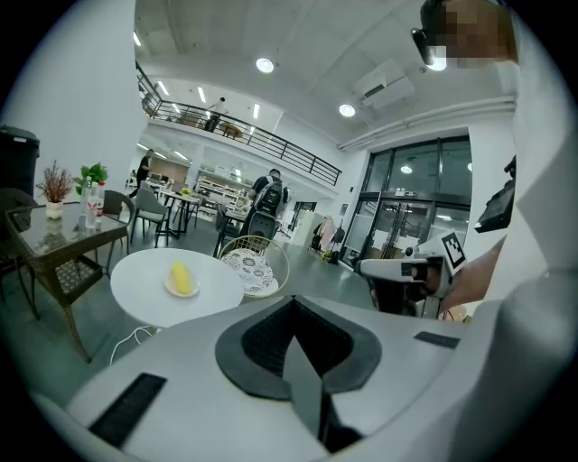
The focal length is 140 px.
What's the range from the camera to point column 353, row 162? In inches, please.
199
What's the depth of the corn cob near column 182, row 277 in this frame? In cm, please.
37
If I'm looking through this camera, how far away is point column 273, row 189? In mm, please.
1669
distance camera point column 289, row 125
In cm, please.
462
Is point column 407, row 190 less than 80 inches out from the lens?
no
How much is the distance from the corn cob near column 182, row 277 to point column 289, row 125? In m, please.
6.04
